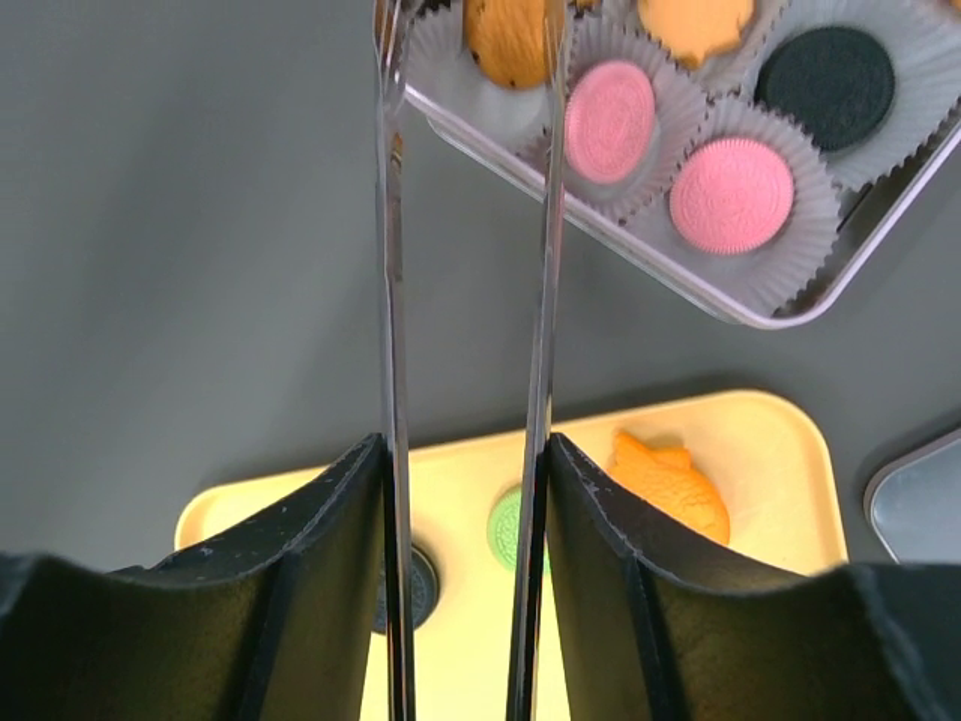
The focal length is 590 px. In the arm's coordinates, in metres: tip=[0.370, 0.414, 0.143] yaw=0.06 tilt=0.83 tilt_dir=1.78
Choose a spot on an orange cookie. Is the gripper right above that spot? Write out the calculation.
Orange cookie: at (511, 38)
Spot straight below the gripper: (513, 396)
Gap right in the image: about 0.001 m
Gap up in the image: about 0.143 m
Image right, in the arm's axes = (cos(yaw), sin(yaw)) = (cos(0.06), sin(0.06)) = (0.998, 0.060)
Image up, in the arm's axes = (-sin(yaw), cos(yaw)) = (-0.060, 0.998)
Move = gap right * image right + gap up * image up = 0.001 * (0.998, 0.060) + 0.143 * (-0.060, 0.998) = (-0.008, 0.143) m
Goal = tip + move = (0.370, 0.414) + (-0.008, 0.143) = (0.362, 0.557) m
Length of the move = sqrt((-0.008)^2 + 0.143^2) = 0.143 m
Lined up (within 0.02 m)? 0.143 >= 0.02, so no
